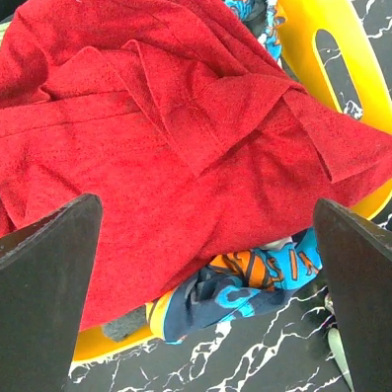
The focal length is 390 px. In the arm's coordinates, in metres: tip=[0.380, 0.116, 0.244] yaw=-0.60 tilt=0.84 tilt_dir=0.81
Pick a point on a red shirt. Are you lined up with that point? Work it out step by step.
Red shirt: pixel (136, 106)
Where the gripper would land, going straight down: (181, 184)
Offset right in the picture ≈ -0.027 m
Offset up in the picture ≈ 0.050 m
Picture right, in the arm's axes = (cos(yaw), sin(yaw)) = (cos(-0.60), sin(-0.60)) = (0.825, -0.565)
Picture up, in the arm's axes = (-sin(yaw), cos(yaw)) = (0.565, 0.825)
Move = offset right × picture right + offset up × picture up = -0.027 × (0.825, -0.565) + 0.050 × (0.565, 0.825) = (0.006, 0.057) m
Goal = tip + move = (0.380, 0.116) + (0.006, 0.057) = (0.386, 0.173) m
Distance to move = √(0.006² + 0.057²) = 0.057 m
Lined up (within 0.02 m)? 0.057 ≥ 0.02, so no
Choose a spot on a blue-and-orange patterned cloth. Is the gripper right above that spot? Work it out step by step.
Blue-and-orange patterned cloth: pixel (257, 278)
Where the gripper would land, going straight down: (181, 184)
Offset right in the picture ≈ 0.048 m
Offset up in the picture ≈ -0.061 m
Picture right, in the arm's axes = (cos(yaw), sin(yaw)) = (cos(-0.60), sin(-0.60)) = (0.825, -0.565)
Picture up, in the arm's axes = (-sin(yaw), cos(yaw)) = (0.565, 0.825)
Move = offset right × picture right + offset up × picture up = 0.048 × (0.825, -0.565) + (-0.061) × (0.565, 0.825) = (0.005, -0.077) m
Goal = tip + move = (0.380, 0.116) + (0.005, -0.077) = (0.385, 0.039) m
Distance to move = √(0.005² + (-0.077)²) = 0.077 m
Lined up (within 0.02 m)? 0.077 ≥ 0.02, so no
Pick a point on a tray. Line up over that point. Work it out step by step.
Tray: pixel (345, 27)
Where the gripper would land, going straight down: (181, 184)
Offset right in the picture ≈ 0.124 m
Offset up in the picture ≈ 0.109 m
Picture right, in the arm's axes = (cos(yaw), sin(yaw)) = (cos(-0.60), sin(-0.60)) = (0.825, -0.565)
Picture up, in the arm's axes = (-sin(yaw), cos(yaw)) = (0.565, 0.825)
Move = offset right × picture right + offset up × picture up = 0.124 × (0.825, -0.565) + 0.109 × (0.565, 0.825) = (0.164, 0.020) m
Goal = tip + move = (0.380, 0.116) + (0.164, 0.020) = (0.544, 0.136) m
Distance to move = √(0.164² + 0.020²) = 0.165 m
Lined up already (within 0.02 m)? 0.165 ≥ 0.02, so no
